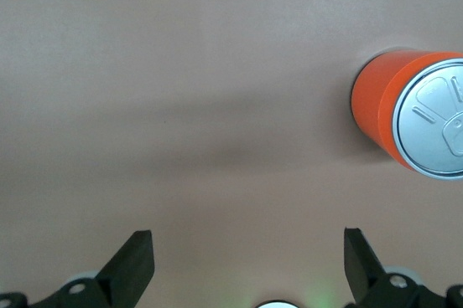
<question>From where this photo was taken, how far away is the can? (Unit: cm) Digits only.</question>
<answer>42.2</answer>
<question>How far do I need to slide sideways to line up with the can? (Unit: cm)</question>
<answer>23.6 to the right</answer>
